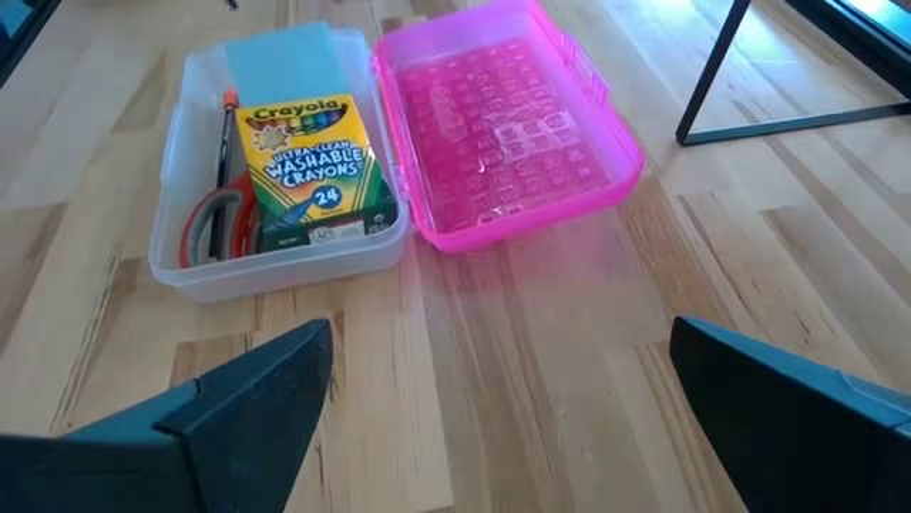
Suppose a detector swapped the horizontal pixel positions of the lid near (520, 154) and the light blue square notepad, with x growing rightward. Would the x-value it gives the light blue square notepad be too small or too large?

Too large.

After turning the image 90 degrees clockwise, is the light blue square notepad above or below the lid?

Above.

